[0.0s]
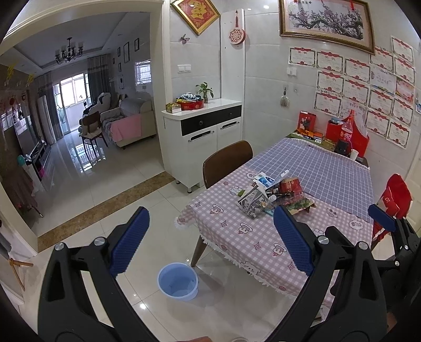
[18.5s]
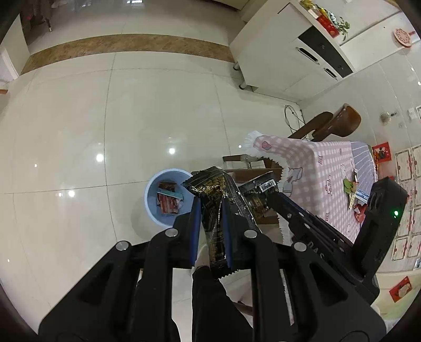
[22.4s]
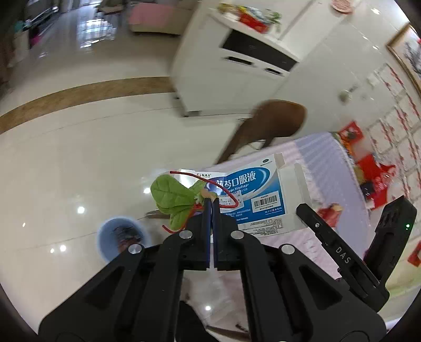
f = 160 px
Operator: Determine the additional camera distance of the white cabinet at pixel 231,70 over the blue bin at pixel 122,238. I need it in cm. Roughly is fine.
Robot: 36 centimeters more distance.
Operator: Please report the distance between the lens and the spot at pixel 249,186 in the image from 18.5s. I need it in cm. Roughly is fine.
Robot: 20 centimeters, roughly.
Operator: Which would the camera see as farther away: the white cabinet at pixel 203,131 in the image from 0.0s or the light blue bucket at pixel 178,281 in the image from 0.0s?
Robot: The white cabinet, it's more distant.
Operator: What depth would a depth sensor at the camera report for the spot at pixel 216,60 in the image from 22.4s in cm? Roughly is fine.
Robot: Roughly 89 centimeters from the viewpoint.
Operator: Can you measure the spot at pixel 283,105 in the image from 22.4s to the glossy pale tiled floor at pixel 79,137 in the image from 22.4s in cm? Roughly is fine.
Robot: That's roughly 123 centimeters.
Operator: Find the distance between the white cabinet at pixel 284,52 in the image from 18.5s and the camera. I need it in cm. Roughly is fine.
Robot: The white cabinet at pixel 284,52 in the image from 18.5s sits about 84 centimeters away.
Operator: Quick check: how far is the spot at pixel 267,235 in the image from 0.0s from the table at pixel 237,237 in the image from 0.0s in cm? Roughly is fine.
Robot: It's about 12 centimeters.
